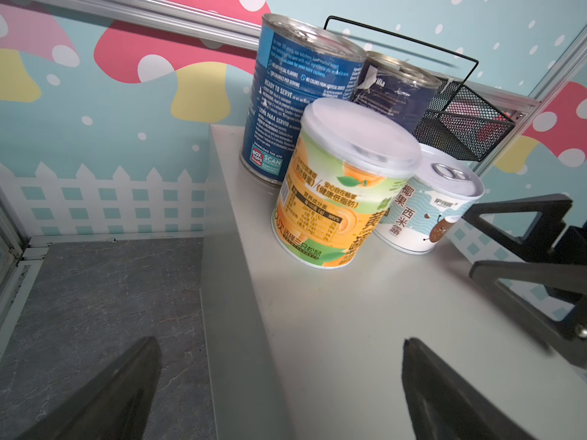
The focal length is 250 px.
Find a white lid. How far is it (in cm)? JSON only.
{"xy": [363, 138], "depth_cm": 13.5}
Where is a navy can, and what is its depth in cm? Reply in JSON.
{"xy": [309, 63], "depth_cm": 16.7}
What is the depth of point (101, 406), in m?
0.066
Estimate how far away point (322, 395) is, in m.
0.122
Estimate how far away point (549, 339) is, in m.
0.172
